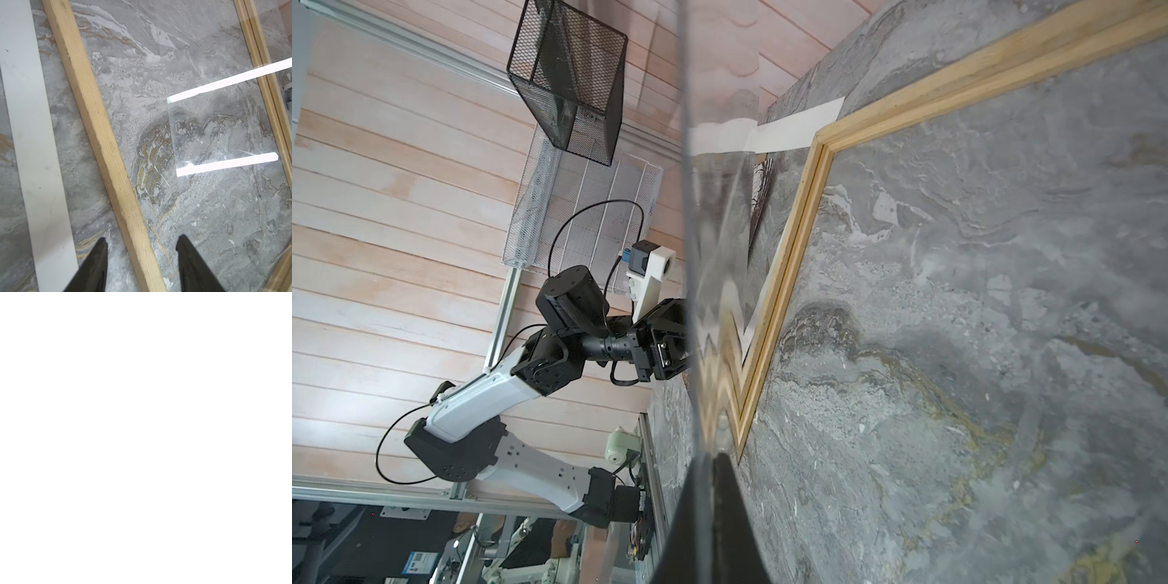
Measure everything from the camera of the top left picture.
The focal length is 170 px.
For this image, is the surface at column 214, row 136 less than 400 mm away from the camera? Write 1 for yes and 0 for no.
1
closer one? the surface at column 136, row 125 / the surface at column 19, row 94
The surface at column 19, row 94.
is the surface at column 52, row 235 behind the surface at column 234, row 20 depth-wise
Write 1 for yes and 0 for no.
0
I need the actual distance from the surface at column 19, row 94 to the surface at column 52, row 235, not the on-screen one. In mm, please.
About 96 mm.
